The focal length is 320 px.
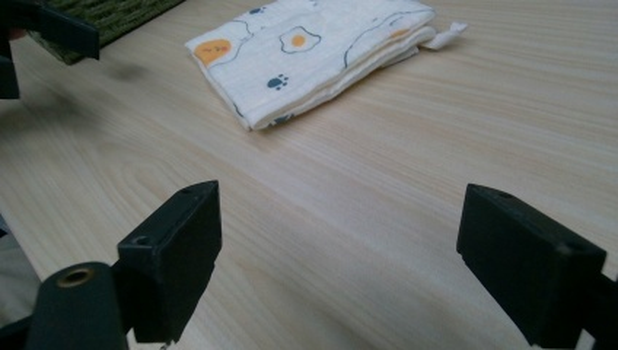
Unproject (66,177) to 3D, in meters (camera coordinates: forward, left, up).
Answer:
(0.211, 0.163, -0.002)

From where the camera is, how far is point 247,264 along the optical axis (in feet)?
0.475

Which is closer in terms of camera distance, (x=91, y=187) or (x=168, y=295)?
(x=168, y=295)

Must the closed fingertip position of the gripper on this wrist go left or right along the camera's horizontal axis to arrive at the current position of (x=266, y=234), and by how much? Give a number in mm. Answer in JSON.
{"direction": "left", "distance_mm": 29}

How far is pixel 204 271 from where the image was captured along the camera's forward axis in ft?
0.258

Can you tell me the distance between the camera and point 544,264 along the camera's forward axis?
2.52 inches

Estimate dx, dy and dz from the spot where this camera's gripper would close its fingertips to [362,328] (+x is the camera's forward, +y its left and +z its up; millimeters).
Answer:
(7, -11, -52)

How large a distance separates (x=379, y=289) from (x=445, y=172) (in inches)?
2.62

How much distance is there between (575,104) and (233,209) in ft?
0.614

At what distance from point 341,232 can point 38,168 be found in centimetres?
22.5

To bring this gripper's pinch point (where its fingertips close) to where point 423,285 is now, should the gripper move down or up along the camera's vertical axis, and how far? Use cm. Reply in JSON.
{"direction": "down", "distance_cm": 3.7}

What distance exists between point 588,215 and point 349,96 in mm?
134

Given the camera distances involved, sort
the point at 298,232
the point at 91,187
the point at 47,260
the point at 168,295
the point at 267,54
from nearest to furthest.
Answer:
the point at 168,295, the point at 298,232, the point at 47,260, the point at 91,187, the point at 267,54

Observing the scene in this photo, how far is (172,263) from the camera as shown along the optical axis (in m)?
0.065

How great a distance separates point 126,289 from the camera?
0.202 feet

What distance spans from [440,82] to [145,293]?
0.194 metres

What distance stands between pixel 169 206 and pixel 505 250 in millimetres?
81

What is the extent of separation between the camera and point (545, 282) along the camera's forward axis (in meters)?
0.064

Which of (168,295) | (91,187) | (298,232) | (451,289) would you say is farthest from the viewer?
(91,187)

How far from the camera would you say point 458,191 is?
0.481ft

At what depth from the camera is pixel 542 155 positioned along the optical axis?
0.491 feet

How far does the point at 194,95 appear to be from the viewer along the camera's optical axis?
0.241m

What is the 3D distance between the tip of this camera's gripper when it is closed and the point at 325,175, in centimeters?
5.6

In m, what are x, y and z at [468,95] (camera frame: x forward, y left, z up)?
(0.184, -0.093, 0.046)

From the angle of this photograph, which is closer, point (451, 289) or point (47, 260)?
point (451, 289)

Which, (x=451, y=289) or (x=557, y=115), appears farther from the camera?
(x=557, y=115)

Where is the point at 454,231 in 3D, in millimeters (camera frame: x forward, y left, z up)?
(135, -62, -24)
